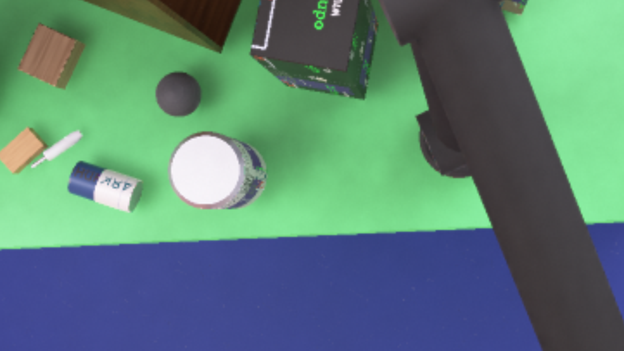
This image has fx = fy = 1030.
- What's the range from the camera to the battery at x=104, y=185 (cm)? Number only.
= 98.1
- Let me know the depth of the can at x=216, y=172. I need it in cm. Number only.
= 87.8
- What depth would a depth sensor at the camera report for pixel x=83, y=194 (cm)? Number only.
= 98.9
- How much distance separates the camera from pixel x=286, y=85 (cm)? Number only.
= 99.1
